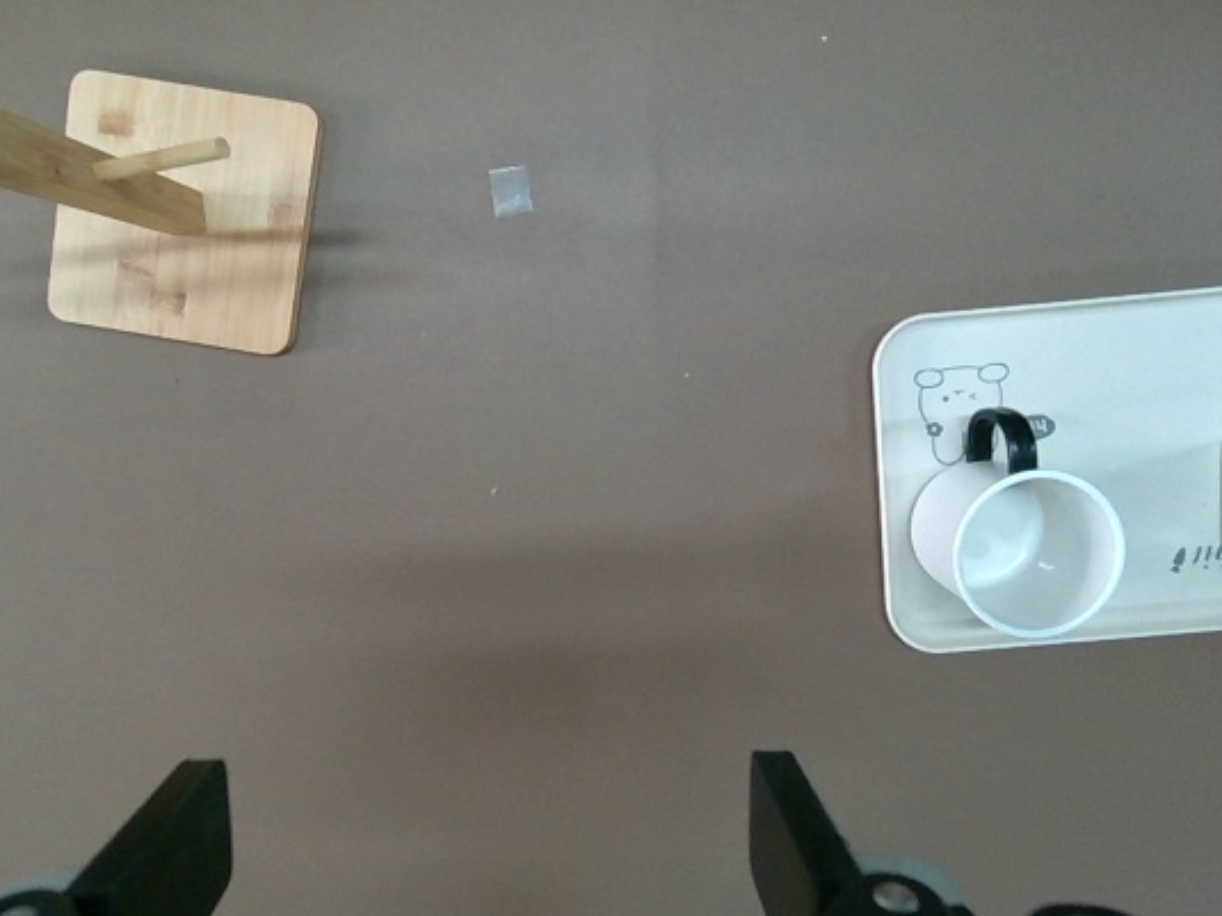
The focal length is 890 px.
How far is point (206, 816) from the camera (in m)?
0.14
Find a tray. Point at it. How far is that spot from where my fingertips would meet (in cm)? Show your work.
Where the fingertips would meet: at (495, 776), depth ≈ 16.4 cm
Tray: at (907, 569), depth ≈ 57.4 cm
Ahead = object depth - fingertip depth = 57.4 - 16.4 = 41.0 cm
Right of the fingertips ≈ 24.3 cm
Down from the fingertips ≈ 2.1 cm
Total distance = √(ahead² + right² + down²) = √(41.0² + 24.3² + 2.1²) = 47.7 cm
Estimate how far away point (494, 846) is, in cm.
60.4
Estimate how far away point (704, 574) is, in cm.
58.1
